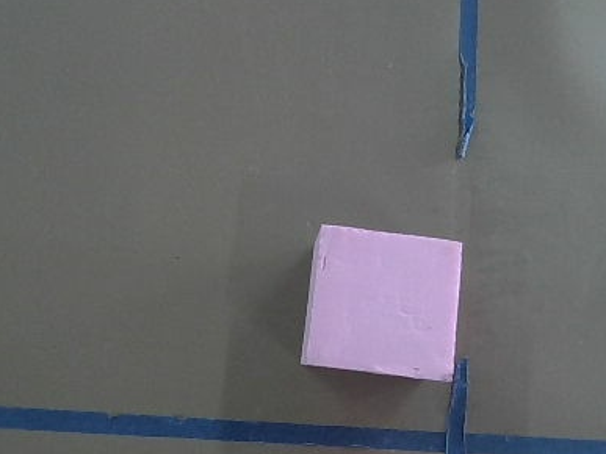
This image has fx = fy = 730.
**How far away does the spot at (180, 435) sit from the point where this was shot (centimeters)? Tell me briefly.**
About 35.0 centimeters.

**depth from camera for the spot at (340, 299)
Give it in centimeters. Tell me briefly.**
Roughly 30.7 centimeters from the viewpoint.

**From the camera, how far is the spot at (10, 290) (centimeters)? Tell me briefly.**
Looks like 35.9 centimeters.

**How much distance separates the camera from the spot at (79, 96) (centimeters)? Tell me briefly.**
Roughly 37.8 centimeters from the viewpoint.

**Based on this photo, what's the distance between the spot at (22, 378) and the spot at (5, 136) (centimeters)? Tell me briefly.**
Somewhere around 11.9 centimeters.

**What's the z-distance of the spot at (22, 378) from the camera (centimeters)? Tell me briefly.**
Roughly 35.2 centimeters.

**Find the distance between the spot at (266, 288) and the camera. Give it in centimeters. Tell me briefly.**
Depth: 36.5 centimeters.

